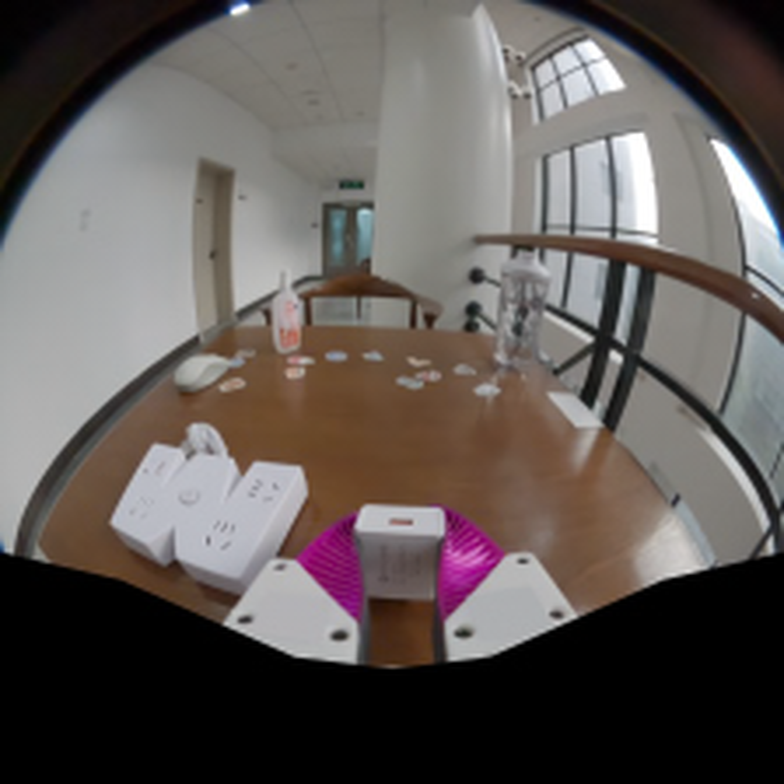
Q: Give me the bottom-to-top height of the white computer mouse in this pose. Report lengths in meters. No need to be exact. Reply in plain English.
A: Its top is 0.04 m up.
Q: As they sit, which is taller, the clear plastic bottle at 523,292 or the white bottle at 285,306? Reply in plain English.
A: The clear plastic bottle is taller.
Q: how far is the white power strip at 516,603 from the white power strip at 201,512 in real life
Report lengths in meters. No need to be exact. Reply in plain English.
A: Close to 0.20 m.
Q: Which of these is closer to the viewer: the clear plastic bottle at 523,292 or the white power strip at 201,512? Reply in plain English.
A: The white power strip is the nearer one.
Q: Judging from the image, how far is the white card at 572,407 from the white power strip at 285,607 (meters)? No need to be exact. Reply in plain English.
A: Approximately 0.46 m.
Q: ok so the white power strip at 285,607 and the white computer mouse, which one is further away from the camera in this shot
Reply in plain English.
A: The white computer mouse is deeper.
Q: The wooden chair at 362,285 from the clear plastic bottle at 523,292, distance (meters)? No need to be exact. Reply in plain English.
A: They're about 0.85 m apart.
